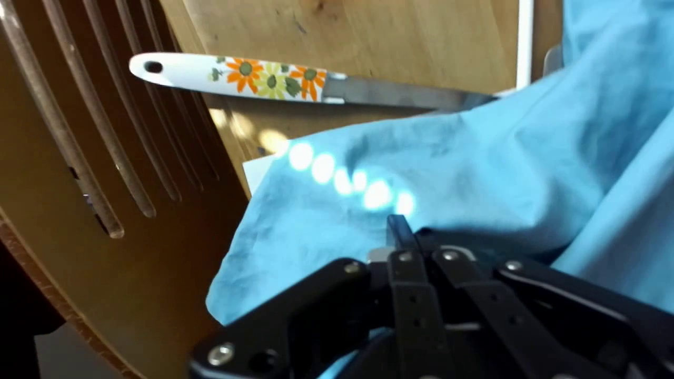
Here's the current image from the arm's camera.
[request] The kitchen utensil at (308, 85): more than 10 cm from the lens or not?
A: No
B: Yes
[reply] B: Yes
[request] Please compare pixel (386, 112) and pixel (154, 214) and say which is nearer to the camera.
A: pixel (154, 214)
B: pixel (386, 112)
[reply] B: pixel (386, 112)
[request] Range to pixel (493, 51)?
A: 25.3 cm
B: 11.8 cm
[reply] A: 25.3 cm
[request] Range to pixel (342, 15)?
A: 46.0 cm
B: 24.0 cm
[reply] B: 24.0 cm
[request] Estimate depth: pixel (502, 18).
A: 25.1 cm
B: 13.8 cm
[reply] A: 25.1 cm
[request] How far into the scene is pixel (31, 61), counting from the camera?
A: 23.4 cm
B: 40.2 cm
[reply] A: 23.4 cm
